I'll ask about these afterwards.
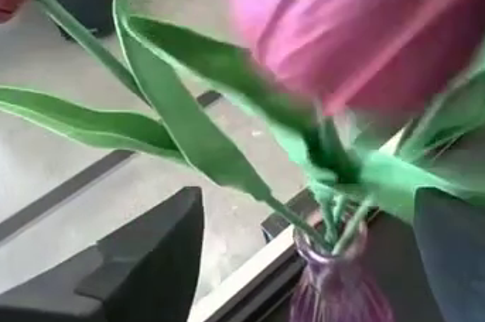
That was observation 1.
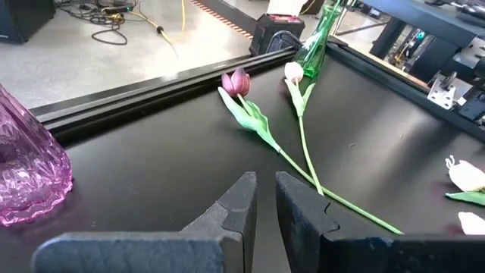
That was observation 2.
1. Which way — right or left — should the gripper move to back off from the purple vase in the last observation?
right
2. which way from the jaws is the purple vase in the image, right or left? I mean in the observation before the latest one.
right
